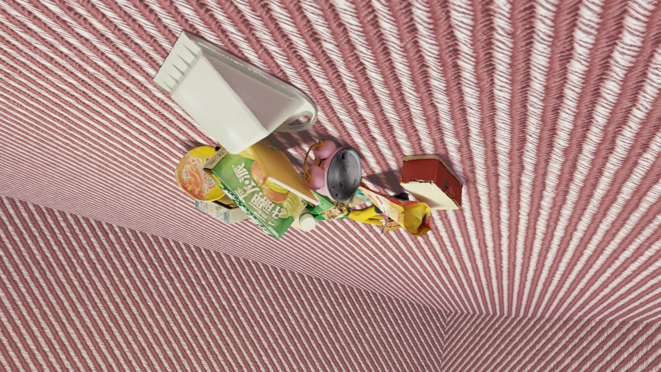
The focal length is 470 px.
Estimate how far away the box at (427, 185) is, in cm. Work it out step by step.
Edge pixels: (399, 183), (463, 183)
Real size parallel to the image plane ~ 13.7 cm
Size in pixels = 463 - 399 = 64 px
Depth = focal length * real size / size in pixels = 470 * 13.7 / 64 = 100.6 cm
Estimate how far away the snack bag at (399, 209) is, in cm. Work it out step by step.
Edge pixels: (359, 188), (430, 212)
Real size parallel to the image plane ~ 17.6 cm
Size in pixels = sqrt((430 - 359)**2 + (212 - 188)**2) = 75 px
Depth = focal length * real size / size in pixels = 470 * 17.6 / 75 = 110.3 cm
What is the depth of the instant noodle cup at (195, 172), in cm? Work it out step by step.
Edge pixels: (202, 145), (202, 201)
Real size parallel to the image plane ~ 14.2 cm
Size in pixels = 201 - 145 = 56 px
Depth = focal length * real size / size in pixels = 470 * 14.2 / 56 = 119.2 cm
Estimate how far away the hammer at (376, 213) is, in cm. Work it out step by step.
Edge pixels: (341, 218), (408, 195)
Real size parallel to the image plane ~ 20.3 cm
Size in pixels = sqrt((408 - 341)**2 + (218 - 195)**2) = 71 px
Depth = focal length * real size / size in pixels = 470 * 20.3 / 71 = 134.4 cm
